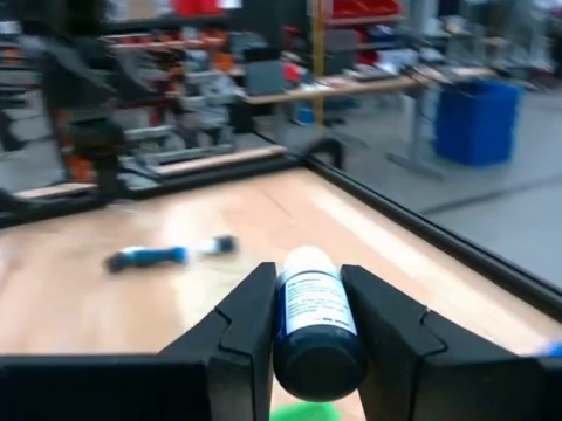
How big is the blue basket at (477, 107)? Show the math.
Actual span ≈ 65.3 cm
Edge pixels: (469, 165), (482, 81)
Apparent span = √((482 − 469)² + (165 − 81)²) = 85 px
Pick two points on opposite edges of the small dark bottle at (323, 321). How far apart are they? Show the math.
Actual span ≈ 1.7 cm
Edge pixels: (276, 337), (350, 313)
Apparent span = √((350 − 276)² + (337 − 313)²) = 78 px
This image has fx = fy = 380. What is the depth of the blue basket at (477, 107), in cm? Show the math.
Distance from the camera = focal length × actual span ÷ apparent span = 380 × 65.3 ÷ 85 = 291.9 cm
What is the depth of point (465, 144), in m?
2.995
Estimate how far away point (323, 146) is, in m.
0.757
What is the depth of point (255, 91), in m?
2.211
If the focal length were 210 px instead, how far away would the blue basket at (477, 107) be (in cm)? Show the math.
Distance from the camera = focal length × actual span ÷ apparent span = 210 × 65.3 ÷ 85 = 161.3 cm
